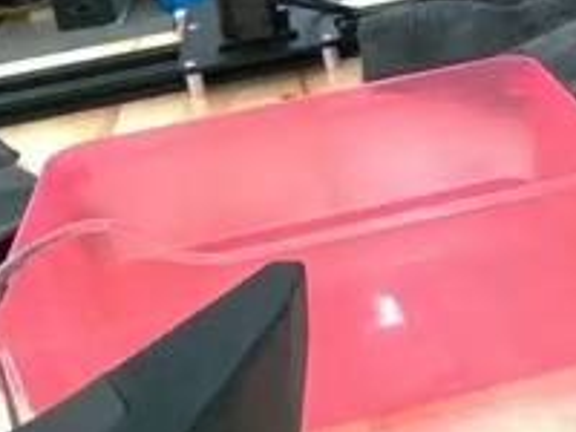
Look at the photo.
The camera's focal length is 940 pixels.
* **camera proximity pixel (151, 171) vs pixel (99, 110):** Pixel (151, 171)
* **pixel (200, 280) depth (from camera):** 36.4 cm
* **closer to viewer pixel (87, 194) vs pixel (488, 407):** Pixel (488, 407)
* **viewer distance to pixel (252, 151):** 48.3 cm
